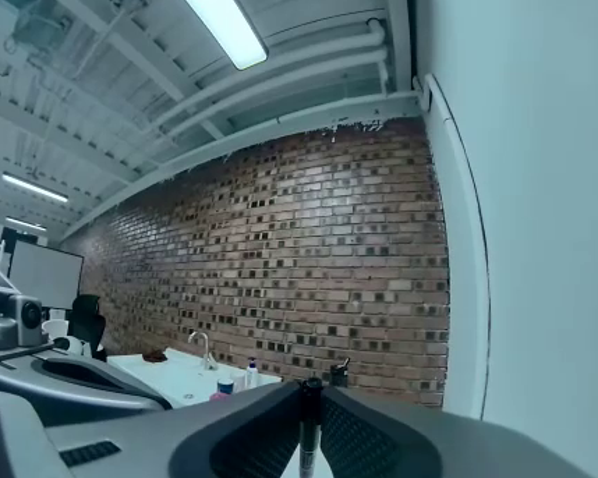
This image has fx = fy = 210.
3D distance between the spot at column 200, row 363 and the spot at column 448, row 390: 1453 millimeters.
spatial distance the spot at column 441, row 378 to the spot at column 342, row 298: 635 millimeters.
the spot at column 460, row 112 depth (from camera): 660 millimeters.
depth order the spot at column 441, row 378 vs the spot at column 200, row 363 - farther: The spot at column 200, row 363.
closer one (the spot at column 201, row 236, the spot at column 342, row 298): The spot at column 342, row 298.
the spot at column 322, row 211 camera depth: 1269 millimeters.
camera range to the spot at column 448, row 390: 639 millimeters.
